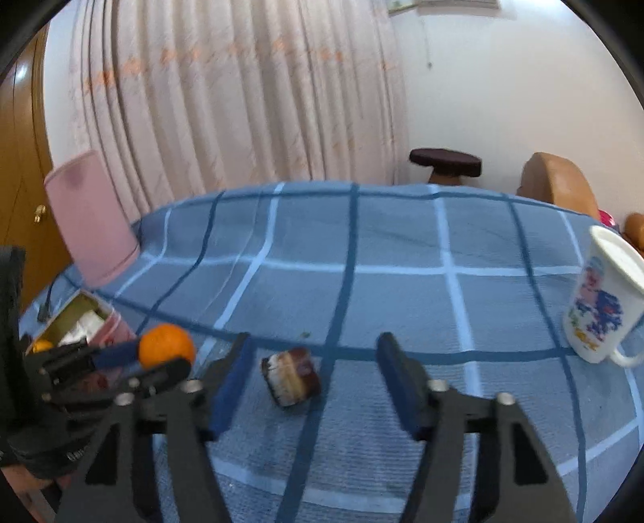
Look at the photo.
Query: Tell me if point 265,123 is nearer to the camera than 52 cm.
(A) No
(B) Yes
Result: A
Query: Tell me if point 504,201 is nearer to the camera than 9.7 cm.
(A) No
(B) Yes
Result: A
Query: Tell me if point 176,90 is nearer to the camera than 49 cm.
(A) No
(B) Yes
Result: A
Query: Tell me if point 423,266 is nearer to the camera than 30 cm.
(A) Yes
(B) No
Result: A
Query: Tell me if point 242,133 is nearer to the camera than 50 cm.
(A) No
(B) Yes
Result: A
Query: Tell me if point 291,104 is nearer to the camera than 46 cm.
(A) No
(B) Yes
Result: A
